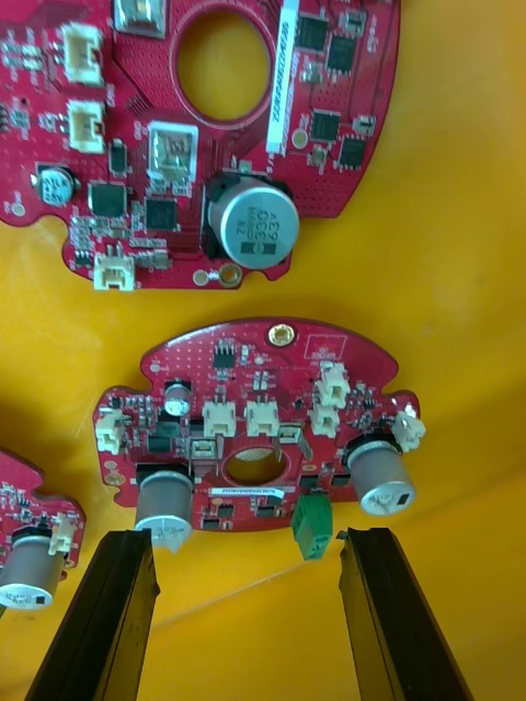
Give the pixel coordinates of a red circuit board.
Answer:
(258, 438)

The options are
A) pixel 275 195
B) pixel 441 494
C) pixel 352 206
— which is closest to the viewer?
pixel 275 195

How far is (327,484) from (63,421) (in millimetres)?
84

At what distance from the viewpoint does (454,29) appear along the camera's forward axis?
90mm

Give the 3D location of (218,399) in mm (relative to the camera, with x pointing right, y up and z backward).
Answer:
(-9, -15, -112)

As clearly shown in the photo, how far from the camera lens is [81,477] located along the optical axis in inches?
5.27

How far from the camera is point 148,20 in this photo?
0.245 ft

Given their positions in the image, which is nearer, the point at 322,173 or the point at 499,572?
the point at 322,173

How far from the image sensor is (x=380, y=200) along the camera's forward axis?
0.345ft

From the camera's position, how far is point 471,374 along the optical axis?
0.441 feet

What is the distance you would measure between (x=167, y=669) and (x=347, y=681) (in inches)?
2.80

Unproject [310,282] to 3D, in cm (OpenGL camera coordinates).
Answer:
(1.5, 1.5, -11.3)

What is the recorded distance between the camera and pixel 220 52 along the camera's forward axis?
8.4 cm

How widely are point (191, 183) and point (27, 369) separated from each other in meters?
0.067

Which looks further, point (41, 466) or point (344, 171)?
point (41, 466)

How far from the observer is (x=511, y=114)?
100 mm

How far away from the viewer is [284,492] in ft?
0.462

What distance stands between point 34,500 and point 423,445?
12.3cm
